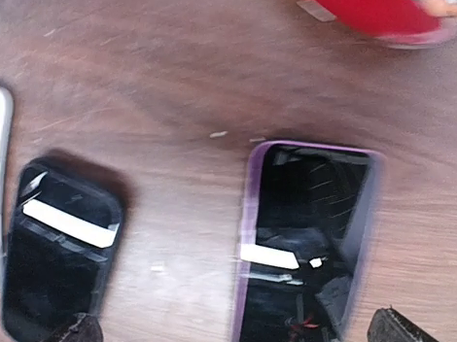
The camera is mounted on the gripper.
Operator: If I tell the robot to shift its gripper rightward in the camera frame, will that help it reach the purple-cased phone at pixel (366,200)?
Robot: yes
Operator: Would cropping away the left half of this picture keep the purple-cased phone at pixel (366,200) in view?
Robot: yes
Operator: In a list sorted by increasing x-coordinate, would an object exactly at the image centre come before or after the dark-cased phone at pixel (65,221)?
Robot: after
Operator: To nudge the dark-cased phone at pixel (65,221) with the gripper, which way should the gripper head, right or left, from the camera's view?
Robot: left
